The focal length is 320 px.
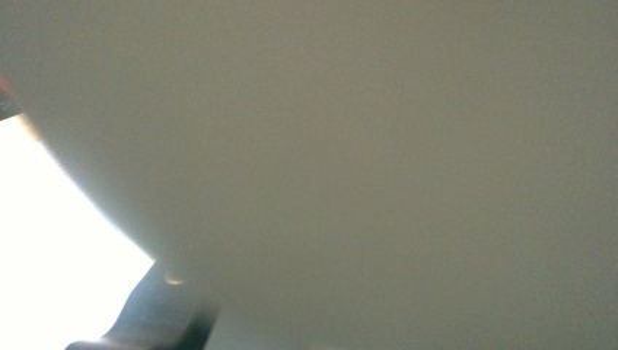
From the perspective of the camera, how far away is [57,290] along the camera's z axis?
0.639ft

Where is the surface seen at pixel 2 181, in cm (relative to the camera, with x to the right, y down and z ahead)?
(-25.4, 0.5, 26.0)

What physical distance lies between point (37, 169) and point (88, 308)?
154mm

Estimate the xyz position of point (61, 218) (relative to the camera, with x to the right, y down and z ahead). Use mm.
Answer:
(-184, 32, 234)

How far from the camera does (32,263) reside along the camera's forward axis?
8.18 inches

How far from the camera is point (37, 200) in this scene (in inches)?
9.66

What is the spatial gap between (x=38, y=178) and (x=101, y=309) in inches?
5.79

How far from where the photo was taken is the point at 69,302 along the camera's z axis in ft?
0.624

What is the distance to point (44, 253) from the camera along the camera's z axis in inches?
8.38

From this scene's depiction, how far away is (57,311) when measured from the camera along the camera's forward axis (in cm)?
18.7

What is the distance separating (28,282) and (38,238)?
35mm

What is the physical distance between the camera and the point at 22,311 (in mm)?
186

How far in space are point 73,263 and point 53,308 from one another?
0.099 feet

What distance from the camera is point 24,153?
0.285m

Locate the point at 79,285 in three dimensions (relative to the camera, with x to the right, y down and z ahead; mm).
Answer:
(-145, 69, 198)

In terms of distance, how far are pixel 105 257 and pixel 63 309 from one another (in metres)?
0.036

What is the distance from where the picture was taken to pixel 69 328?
0.180 meters
